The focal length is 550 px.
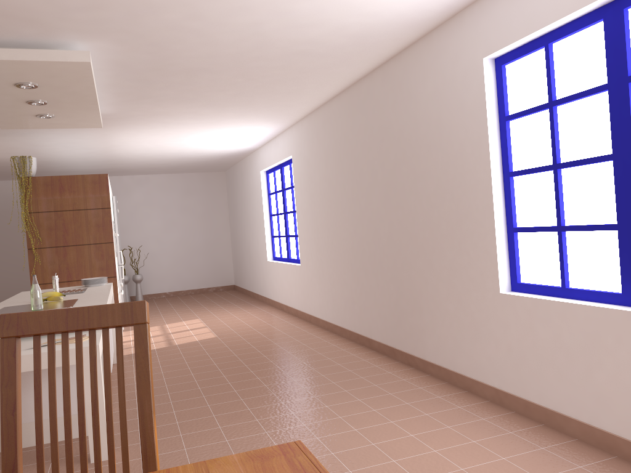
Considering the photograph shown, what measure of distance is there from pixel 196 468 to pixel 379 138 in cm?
390

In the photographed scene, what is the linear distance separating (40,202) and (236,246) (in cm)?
514

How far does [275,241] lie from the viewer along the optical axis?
877 cm

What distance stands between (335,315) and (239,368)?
1.53 m

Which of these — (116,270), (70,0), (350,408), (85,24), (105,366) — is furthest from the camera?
(116,270)

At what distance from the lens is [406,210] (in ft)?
14.3

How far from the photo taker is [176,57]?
3.94m

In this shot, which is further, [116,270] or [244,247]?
[244,247]

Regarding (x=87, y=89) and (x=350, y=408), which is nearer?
(x=350, y=408)

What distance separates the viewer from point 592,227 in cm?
275

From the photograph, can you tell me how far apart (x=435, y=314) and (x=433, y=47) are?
1.92m

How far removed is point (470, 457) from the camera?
271 centimetres

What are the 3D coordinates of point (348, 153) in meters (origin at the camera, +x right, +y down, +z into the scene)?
(0.32, -0.81, 5.35)

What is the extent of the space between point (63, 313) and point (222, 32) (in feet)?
8.80

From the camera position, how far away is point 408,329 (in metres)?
4.47

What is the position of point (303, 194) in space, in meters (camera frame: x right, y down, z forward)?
(-0.15, -0.52, 6.75)

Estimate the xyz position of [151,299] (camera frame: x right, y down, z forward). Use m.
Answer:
(-3.25, 1.26, 10.87)

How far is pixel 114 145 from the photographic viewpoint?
7308 millimetres

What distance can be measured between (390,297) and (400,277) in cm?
28

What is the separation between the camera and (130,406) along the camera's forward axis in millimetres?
3996

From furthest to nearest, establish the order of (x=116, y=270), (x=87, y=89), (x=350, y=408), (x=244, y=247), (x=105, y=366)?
(x=244, y=247) → (x=116, y=270) → (x=87, y=89) → (x=350, y=408) → (x=105, y=366)

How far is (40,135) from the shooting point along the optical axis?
6324mm

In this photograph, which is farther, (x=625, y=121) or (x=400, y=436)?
(x=400, y=436)
